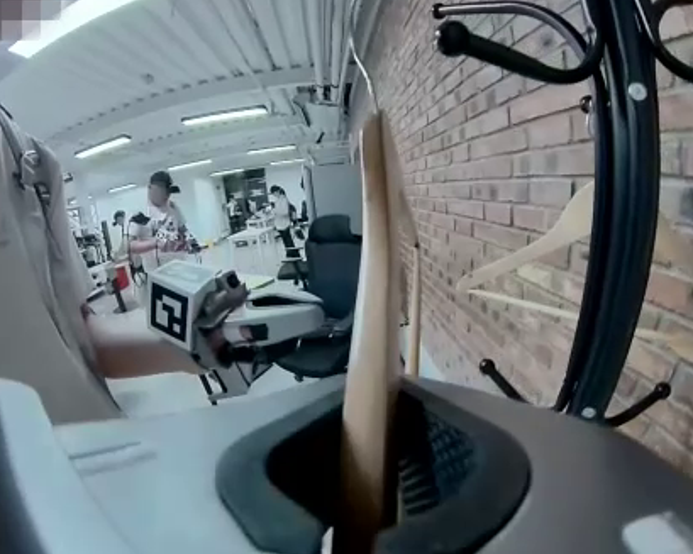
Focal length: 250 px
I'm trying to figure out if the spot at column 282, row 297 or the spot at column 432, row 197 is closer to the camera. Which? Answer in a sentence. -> It's the spot at column 282, row 297.
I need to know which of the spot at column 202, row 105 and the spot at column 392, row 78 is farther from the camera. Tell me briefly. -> Probably the spot at column 202, row 105.
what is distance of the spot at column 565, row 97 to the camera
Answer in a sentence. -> I'd say 274 millimeters.
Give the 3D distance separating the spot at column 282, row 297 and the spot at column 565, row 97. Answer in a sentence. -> It's about 537 millimeters.
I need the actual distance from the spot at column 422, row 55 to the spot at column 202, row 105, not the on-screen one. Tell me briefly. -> roughly 3638 millimeters
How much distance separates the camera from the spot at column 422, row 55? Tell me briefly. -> Looks like 747 millimeters.
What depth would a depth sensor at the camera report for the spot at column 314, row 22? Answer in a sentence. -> The depth is 1239 millimeters.
